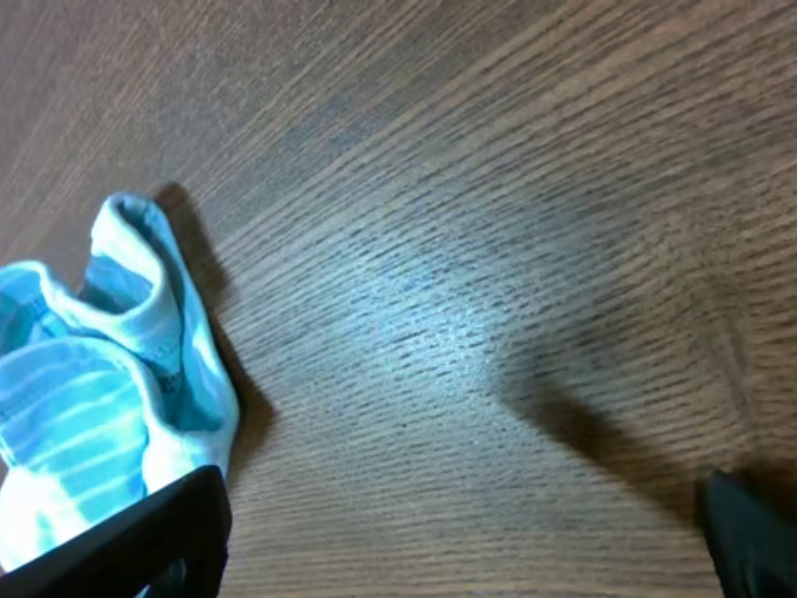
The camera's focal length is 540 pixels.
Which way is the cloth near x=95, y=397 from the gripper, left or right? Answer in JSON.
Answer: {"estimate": "left"}
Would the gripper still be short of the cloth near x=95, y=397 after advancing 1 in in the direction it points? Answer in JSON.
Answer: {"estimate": true}
